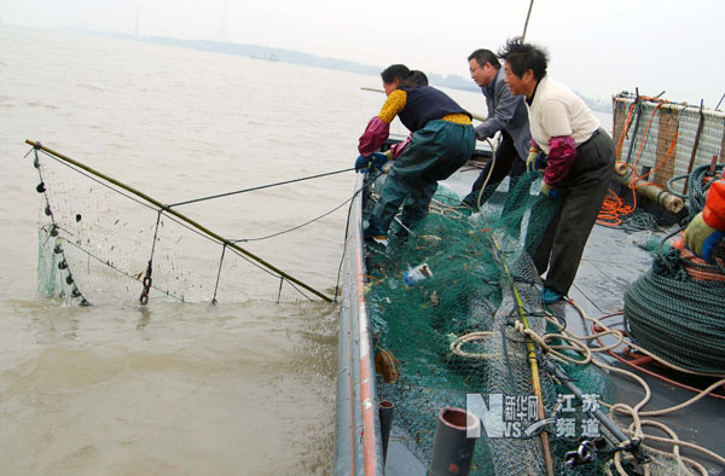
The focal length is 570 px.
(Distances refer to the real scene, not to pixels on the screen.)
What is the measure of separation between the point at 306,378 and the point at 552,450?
2701 mm

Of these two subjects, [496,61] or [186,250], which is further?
[186,250]

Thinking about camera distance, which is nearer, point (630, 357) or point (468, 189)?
point (630, 357)

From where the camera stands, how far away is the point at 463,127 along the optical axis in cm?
464

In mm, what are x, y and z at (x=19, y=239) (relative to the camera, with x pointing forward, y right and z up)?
(6969, -4209, -22)

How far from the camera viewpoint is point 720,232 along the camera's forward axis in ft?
9.02

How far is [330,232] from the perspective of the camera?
9438 mm

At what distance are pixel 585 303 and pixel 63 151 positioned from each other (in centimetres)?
1097

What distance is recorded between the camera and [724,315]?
9.53 ft

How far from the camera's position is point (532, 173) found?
14.6ft

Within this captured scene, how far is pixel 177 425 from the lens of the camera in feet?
12.9

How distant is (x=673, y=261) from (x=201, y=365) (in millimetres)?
3644

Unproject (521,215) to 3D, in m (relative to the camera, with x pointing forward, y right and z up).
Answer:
(4.42, 1.24, 0.17)

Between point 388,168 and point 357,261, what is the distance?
4.65ft

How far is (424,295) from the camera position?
372 centimetres

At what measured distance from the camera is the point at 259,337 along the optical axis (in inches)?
210

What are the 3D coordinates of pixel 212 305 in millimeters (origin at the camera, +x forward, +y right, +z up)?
(5699, -1512, -674)

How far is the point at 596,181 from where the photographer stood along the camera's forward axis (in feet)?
12.7

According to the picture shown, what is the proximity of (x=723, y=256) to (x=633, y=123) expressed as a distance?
6096mm

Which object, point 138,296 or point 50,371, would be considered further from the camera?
point 138,296

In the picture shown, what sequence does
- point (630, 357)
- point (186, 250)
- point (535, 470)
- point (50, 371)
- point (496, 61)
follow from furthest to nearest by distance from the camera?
point (186, 250)
point (496, 61)
point (50, 371)
point (630, 357)
point (535, 470)

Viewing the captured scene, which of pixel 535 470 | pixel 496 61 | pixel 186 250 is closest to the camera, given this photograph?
pixel 535 470

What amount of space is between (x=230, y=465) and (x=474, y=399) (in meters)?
1.81
